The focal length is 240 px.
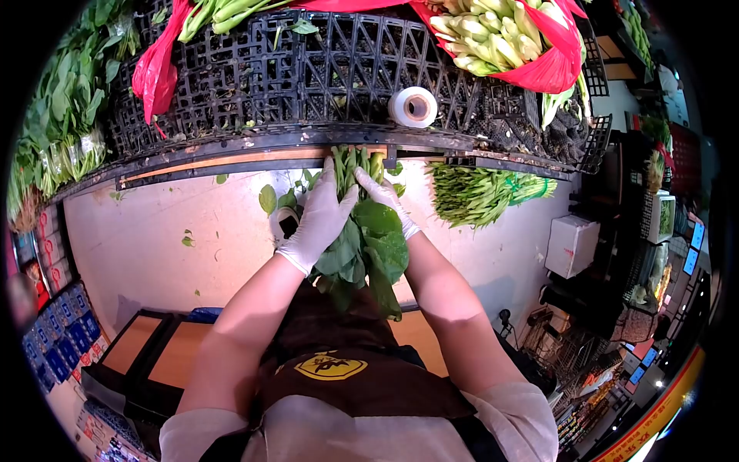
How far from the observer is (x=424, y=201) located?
4.033 feet

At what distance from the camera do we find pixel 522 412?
0.142 metres

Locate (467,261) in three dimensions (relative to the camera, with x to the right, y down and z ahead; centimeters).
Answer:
(65.7, 19.4, 143.1)

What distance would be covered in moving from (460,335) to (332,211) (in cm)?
25.2

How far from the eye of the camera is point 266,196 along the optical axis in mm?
1052

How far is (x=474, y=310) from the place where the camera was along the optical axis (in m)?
0.304

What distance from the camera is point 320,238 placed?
1.081ft

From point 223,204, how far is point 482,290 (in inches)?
70.23

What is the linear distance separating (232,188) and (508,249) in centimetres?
175.3

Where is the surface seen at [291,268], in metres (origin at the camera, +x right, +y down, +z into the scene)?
(-0.099, 0.050, 0.303)

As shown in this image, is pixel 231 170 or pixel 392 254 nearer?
pixel 392 254

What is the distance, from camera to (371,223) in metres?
0.362

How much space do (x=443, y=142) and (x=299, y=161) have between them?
1.095 ft

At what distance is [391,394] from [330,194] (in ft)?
0.888

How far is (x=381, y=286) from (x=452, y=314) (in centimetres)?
11.5

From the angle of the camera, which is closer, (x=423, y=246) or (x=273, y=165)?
(x=423, y=246)

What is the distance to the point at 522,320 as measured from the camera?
1752mm

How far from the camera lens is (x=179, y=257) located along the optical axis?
99.0cm

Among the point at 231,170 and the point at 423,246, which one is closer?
the point at 423,246

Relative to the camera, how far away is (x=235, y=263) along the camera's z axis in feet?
3.586

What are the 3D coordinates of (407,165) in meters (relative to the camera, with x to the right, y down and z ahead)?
(0.212, -0.333, 1.159)
